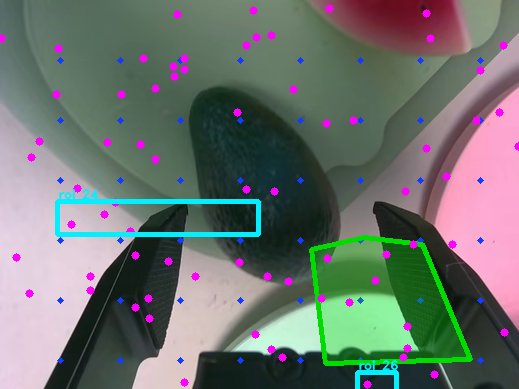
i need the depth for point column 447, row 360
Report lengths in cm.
Somewhere near 8.4 cm.
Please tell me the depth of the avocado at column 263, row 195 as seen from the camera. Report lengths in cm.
It's roughly 11.7 cm from the lens.
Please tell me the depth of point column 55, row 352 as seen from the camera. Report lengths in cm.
Approximately 18.0 cm.
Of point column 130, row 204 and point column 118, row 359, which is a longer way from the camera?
Point column 130, row 204, it's more distant.
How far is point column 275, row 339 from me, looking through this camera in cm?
Point column 275, row 339 sits about 20.0 cm away.
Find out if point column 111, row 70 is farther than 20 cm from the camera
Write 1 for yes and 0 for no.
0
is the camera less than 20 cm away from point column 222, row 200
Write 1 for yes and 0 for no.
1
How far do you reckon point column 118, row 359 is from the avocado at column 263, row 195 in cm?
Approximately 6.7 cm.
